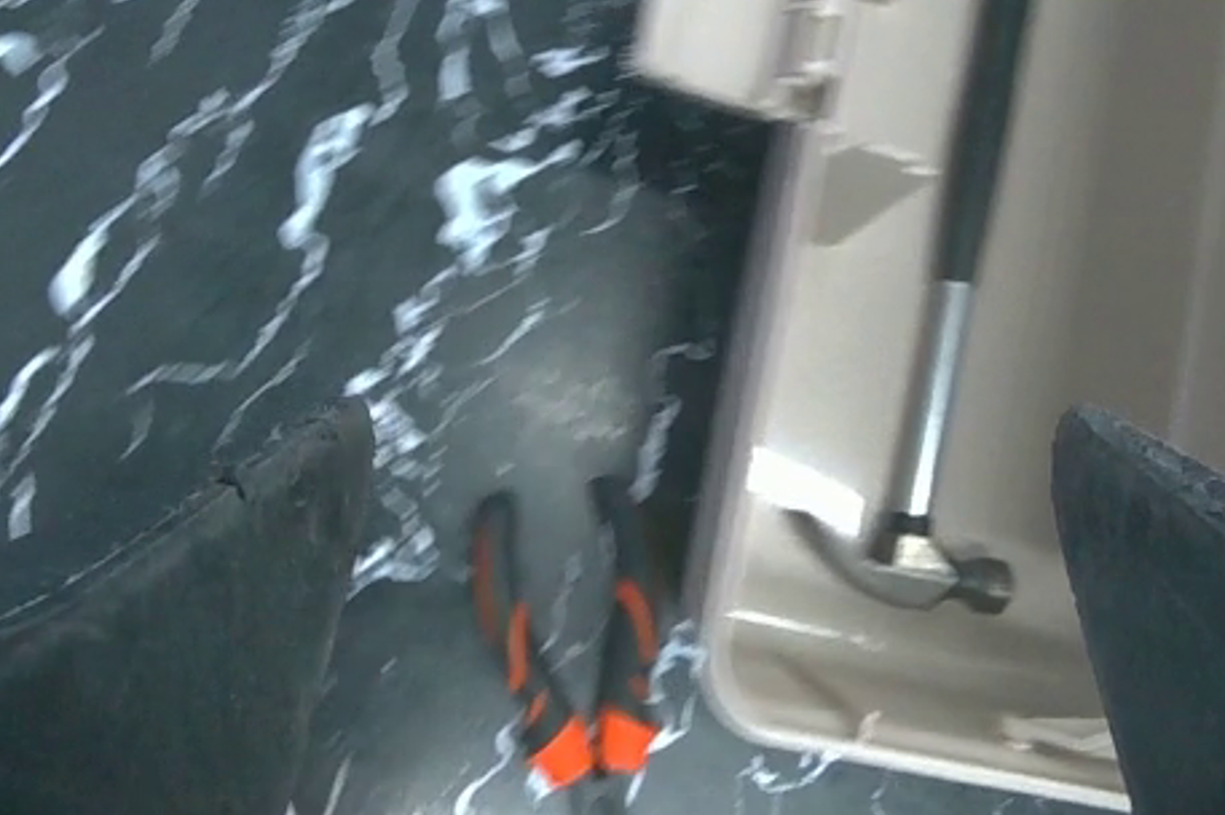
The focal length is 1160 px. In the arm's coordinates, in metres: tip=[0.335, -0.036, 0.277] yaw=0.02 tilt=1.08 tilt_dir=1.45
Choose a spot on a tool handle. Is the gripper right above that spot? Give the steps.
Tool handle: pixel (1009, 1)
Where the gripper would land: (524, 479)
Error right in the picture: about 0.181 m
Error up in the picture: about 0.186 m
Picture right, in the arm's axes = (cos(yaw), sin(yaw)) = (cos(0.02), sin(0.02)) = (1.000, 0.020)
Picture up, in the arm's axes = (-sin(yaw), cos(yaw)) = (-0.020, 1.000)
Move = error right * picture right + error up * picture up = 0.181 * (1.000, 0.020) + 0.186 * (-0.020, 1.000) = (0.177, 0.190) m
Target = tip + move = (0.335, -0.036) + (0.177, 0.190) = (0.512, 0.154) m
Distance to move = sqrt(0.177^2 + 0.190^2) = 0.260 m
Lined up (within 0.02 m)? 0.260 >= 0.02, so no
